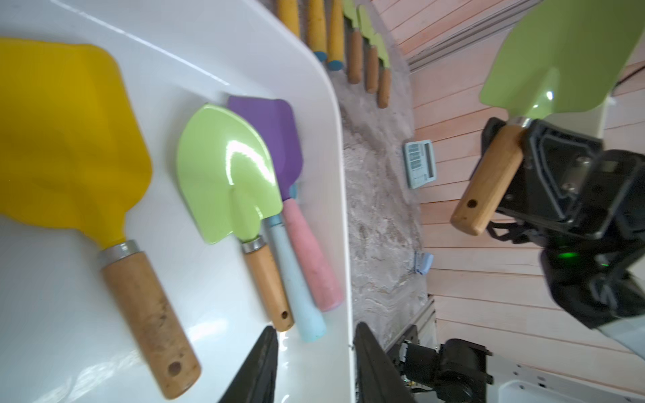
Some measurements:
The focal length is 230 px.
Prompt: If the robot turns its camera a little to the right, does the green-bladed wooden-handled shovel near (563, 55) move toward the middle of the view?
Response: yes

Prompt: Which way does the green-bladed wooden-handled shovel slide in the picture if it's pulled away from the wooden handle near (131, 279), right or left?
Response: right

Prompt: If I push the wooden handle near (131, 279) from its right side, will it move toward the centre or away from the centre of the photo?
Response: away from the centre

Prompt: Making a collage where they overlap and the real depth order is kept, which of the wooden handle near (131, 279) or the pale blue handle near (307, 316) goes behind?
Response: the pale blue handle

